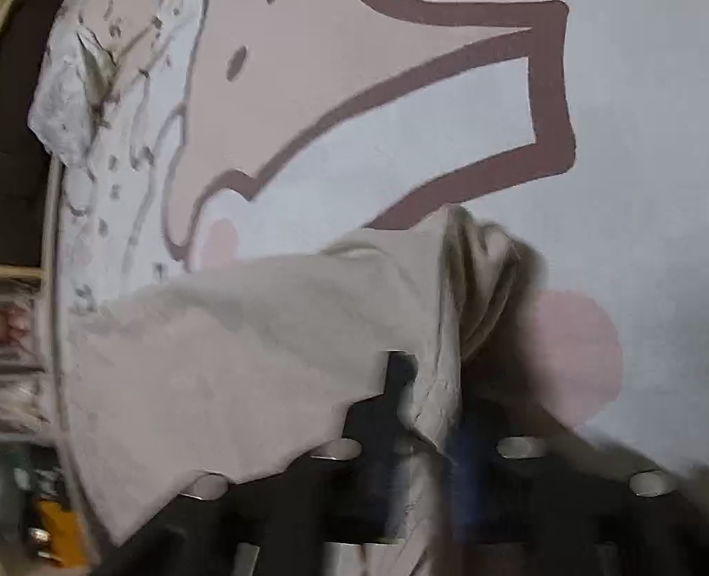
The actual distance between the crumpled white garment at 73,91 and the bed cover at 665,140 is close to 808 millimeters.
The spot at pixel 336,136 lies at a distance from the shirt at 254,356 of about 106 millimeters.
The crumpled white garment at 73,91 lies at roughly 570 millimeters from the camera.
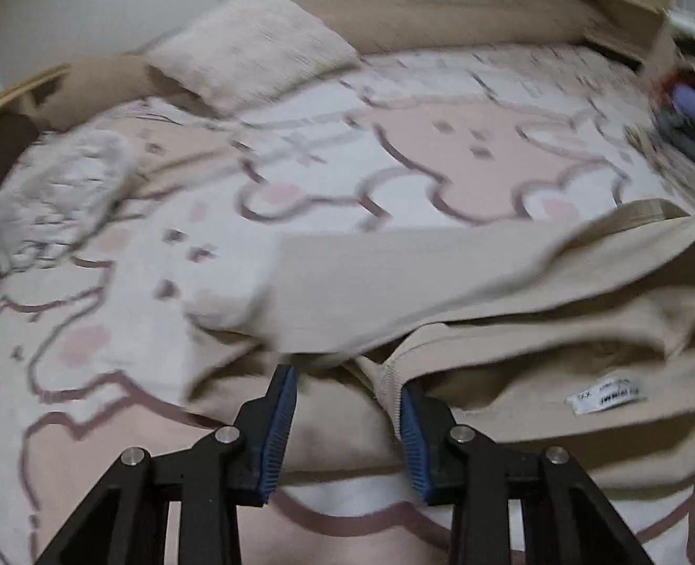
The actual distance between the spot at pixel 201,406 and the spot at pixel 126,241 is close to 262 millimeters.
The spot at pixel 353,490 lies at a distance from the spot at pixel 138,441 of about 141 millimeters.
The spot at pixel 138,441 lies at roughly 159 millimeters from the camera.
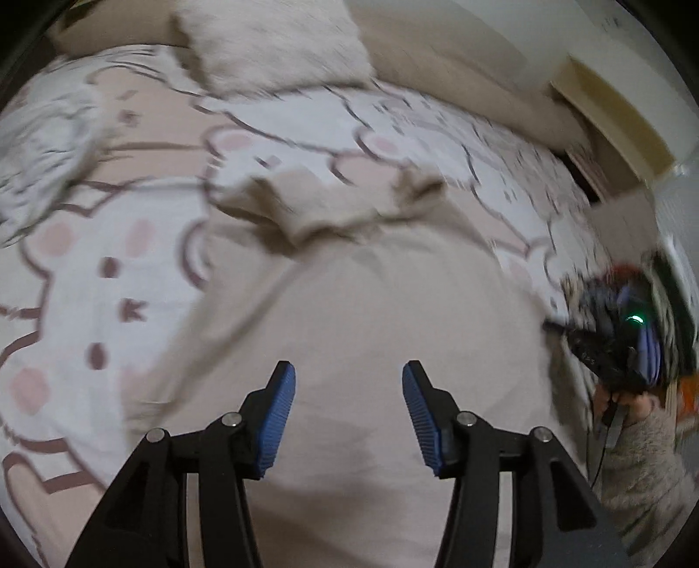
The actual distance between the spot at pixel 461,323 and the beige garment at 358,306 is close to 129 millimeters.
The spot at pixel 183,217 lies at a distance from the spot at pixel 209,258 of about 65 millimeters.
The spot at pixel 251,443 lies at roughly 68 millimeters from the camera.
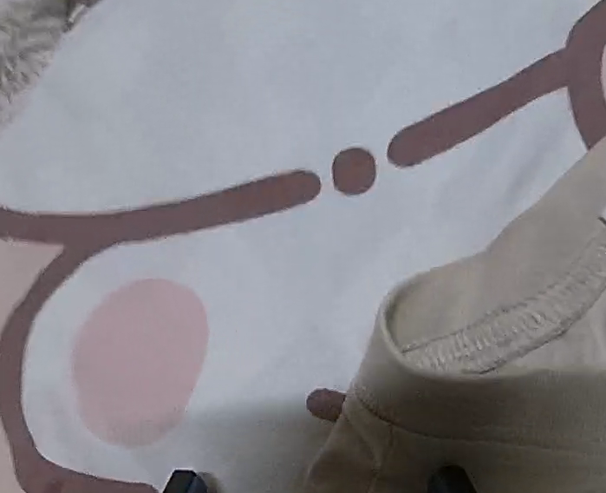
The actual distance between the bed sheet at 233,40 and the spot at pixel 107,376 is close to 115 millimeters.
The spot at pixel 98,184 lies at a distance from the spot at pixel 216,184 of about 44 millimeters.
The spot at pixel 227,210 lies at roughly 144 millimeters from the camera.
